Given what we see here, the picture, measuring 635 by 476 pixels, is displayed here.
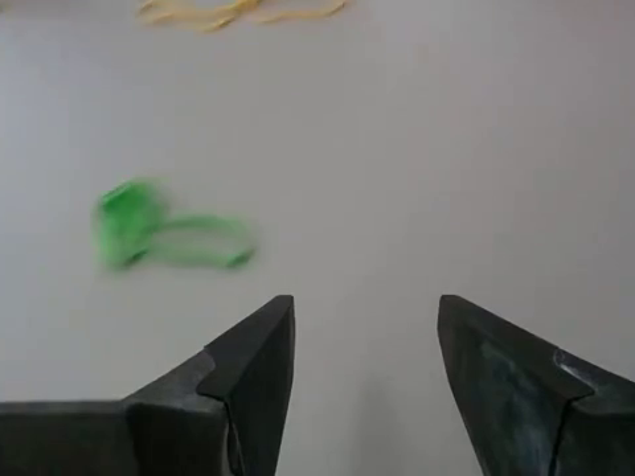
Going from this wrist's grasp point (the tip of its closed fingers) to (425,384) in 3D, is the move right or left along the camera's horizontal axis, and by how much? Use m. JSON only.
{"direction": "right", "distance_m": 0.028}

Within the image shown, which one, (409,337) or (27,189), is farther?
(27,189)

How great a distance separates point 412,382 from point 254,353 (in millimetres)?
104

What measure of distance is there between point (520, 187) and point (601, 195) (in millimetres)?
36

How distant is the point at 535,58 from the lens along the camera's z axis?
0.250 m

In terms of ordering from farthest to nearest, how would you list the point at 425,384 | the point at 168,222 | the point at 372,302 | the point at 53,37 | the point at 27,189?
1. the point at 53,37
2. the point at 27,189
3. the point at 168,222
4. the point at 372,302
5. the point at 425,384

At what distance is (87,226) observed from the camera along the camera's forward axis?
0.217 m

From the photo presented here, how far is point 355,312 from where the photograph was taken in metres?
0.177

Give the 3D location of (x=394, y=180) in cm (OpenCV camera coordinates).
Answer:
(3.8, -2.8, 21.2)

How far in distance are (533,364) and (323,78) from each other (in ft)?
0.743

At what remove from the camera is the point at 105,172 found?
23.6 cm

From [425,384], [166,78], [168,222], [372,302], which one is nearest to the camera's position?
[425,384]

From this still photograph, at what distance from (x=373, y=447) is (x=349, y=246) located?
83mm

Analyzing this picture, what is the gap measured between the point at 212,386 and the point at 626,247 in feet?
0.621

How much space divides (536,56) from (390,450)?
0.234m

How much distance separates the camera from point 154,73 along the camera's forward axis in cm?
28.0

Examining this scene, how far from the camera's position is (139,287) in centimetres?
19.4

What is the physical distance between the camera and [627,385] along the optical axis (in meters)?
0.061

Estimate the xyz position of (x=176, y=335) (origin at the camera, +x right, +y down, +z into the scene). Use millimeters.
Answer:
(-59, 41, 180)

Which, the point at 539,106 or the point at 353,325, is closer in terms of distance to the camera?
the point at 353,325

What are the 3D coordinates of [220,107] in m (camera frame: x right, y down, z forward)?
(-0.057, -0.077, 0.255)

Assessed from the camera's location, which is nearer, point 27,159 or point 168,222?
point 168,222

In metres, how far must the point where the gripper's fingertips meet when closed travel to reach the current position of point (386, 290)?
0.074

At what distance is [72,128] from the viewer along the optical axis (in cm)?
25.9

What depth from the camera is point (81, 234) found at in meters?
0.215

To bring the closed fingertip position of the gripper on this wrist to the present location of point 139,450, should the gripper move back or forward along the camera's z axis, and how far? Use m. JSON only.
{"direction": "back", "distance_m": 0.072}

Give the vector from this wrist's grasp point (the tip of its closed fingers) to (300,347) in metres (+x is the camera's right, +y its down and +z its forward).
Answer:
(-0.019, 0.024, 0.063)
